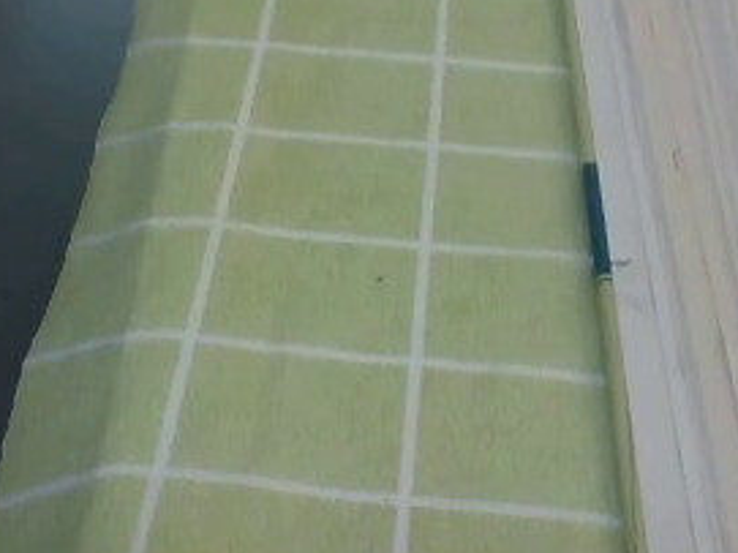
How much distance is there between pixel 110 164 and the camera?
1.375 ft

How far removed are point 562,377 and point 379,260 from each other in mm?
55

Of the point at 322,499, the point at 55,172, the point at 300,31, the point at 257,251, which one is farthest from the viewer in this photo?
the point at 55,172

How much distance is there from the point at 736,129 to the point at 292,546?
17.0 cm

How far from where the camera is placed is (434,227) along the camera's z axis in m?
0.392

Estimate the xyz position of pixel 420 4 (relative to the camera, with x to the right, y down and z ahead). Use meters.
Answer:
(0.015, -0.078, 0.474)

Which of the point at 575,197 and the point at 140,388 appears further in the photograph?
the point at 575,197

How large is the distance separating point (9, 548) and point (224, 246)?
0.310 feet

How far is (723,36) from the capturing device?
0.448 metres

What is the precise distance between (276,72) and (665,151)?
107mm

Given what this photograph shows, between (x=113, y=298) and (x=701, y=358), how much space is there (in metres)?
0.131

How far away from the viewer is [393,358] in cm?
35.5

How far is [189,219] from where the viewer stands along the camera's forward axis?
39.2 centimetres

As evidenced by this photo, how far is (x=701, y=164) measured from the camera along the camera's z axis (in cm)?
40.4

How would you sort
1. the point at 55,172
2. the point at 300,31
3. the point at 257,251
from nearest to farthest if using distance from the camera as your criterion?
1. the point at 257,251
2. the point at 300,31
3. the point at 55,172

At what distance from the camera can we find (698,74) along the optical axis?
0.436m

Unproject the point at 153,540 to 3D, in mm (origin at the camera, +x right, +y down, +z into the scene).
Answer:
(-41, 51, 313)

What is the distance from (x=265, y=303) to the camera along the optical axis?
36.8cm

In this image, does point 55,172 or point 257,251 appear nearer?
point 257,251

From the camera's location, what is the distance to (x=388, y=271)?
378mm

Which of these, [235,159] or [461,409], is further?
[235,159]

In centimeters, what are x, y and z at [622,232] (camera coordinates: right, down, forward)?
(5.9, -1.0, 38.7)
